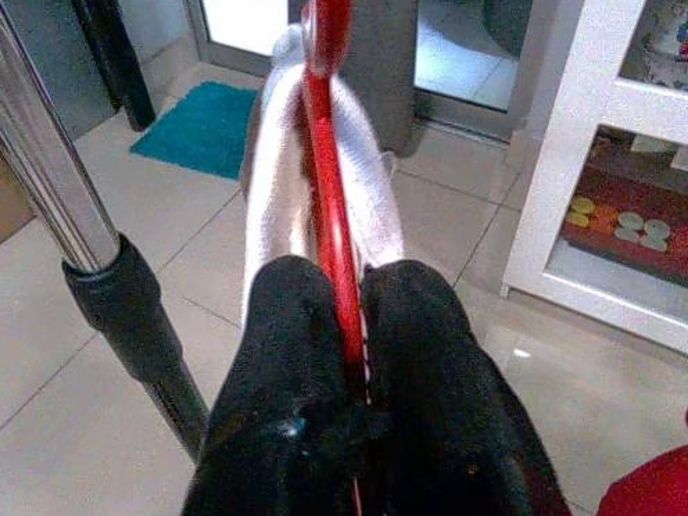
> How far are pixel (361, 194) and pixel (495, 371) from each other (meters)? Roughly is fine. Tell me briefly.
distance from pixel (361, 194) to pixel (495, 371) is roughly 0.06 m
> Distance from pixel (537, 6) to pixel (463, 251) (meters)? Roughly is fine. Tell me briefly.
distance from pixel (463, 251) to pixel (537, 6) is roughly 0.50 m
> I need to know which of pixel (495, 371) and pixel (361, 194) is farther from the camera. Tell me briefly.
Between pixel (495, 371) and pixel (361, 194), the object deeper in the scene is pixel (361, 194).
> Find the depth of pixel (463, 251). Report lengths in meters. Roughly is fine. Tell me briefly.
Pixel (463, 251) lies at roughly 1.13 m from the camera.
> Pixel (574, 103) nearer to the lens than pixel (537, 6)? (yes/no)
yes
